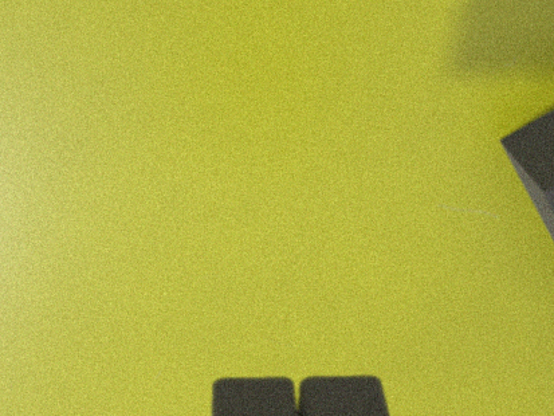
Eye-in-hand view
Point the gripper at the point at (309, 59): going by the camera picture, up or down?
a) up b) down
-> a) up
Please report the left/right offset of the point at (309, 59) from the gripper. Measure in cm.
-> Right by 0.7 centimeters.
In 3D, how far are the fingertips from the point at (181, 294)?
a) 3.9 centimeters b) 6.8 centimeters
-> b) 6.8 centimeters
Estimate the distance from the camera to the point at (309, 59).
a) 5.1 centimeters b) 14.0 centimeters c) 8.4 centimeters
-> b) 14.0 centimeters
